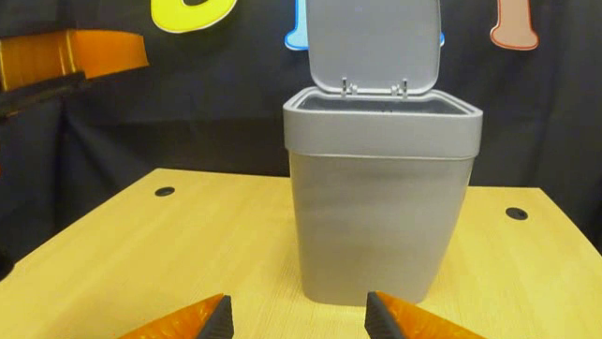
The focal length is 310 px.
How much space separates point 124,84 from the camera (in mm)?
730

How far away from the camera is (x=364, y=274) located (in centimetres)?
34.2

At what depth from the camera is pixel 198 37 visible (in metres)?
0.65

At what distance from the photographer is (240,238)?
0.51 m

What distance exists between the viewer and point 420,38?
0.37 metres

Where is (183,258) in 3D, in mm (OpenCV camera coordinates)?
(-194, 168, 450)

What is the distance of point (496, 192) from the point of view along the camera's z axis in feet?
2.15

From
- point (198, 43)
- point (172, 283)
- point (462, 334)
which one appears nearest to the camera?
point (462, 334)

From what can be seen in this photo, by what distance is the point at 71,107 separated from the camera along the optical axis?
0.76m

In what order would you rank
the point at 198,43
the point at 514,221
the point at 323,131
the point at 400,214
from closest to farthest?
the point at 323,131
the point at 400,214
the point at 514,221
the point at 198,43

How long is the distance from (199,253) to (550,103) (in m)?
0.89

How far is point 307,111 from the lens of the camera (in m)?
0.26

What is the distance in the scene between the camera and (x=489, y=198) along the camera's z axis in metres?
0.63

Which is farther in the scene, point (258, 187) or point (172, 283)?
point (258, 187)

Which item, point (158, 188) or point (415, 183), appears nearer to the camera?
point (415, 183)

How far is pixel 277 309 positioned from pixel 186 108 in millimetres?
616

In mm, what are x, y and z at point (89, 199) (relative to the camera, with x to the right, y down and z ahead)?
(-755, 121, 870)

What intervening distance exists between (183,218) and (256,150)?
0.929 ft

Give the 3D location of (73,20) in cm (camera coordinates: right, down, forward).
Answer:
(-70.3, -53.0, 60.9)

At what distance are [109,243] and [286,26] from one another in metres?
0.64

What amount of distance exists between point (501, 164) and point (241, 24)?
0.76m

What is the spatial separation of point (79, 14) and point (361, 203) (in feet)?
3.28

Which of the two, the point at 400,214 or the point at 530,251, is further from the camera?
the point at 530,251
